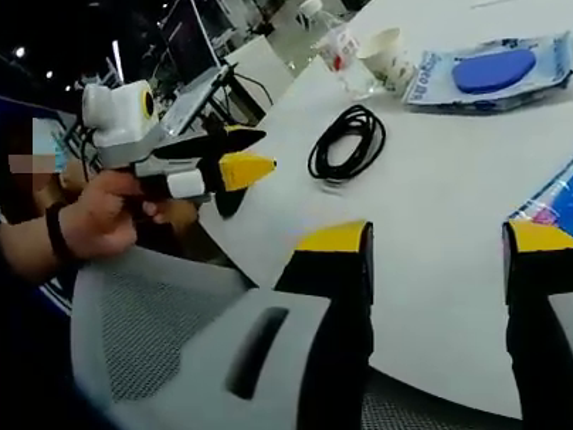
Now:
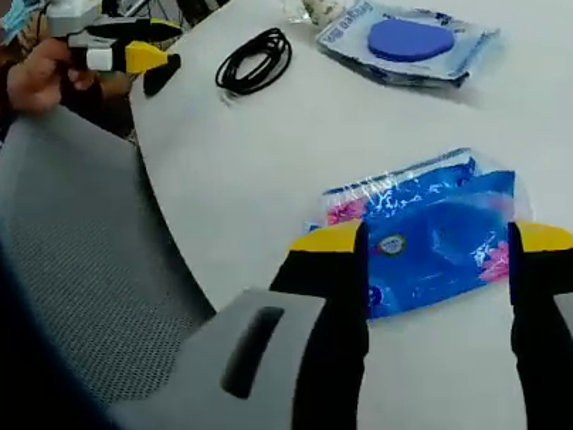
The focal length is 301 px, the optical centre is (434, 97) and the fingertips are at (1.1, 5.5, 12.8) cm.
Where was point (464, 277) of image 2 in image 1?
out of view
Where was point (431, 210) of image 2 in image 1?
out of view
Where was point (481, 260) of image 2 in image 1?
out of view
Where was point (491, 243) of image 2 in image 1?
out of view
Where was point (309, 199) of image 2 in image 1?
[491, 234]
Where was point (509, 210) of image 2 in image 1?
out of view
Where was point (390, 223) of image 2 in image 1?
out of view
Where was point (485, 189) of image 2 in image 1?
out of view
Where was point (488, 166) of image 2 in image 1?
out of view
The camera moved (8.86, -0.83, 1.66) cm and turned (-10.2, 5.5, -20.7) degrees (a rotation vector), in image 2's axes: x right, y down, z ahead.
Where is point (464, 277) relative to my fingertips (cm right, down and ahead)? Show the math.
In image 1: out of view, so can't triangulate
Estimated depth ≈ 15.8 cm
Right of the camera ≈ 1.8 cm
Down from the camera ≈ 10.9 cm
From the fingertips = (right, down, depth) - fingertips = (1.8, 10.9, 15.8) - (1.1, 5.5, 12.8) = (0.7, 5.4, 3.0) cm
Would the fingertips close on that exact spot? no
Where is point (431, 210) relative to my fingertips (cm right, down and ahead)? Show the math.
In image 1: out of view, so can't triangulate
Estimated depth ≈ 17.7 cm
Right of the camera ≈ -0.2 cm
Down from the camera ≈ 7.0 cm
From the fingertips = (right, down, depth) - fingertips = (-0.2, 7.0, 17.7) - (1.1, 5.5, 12.8) = (-1.3, 1.5, 4.9) cm
Would the fingertips close on that exact spot? no
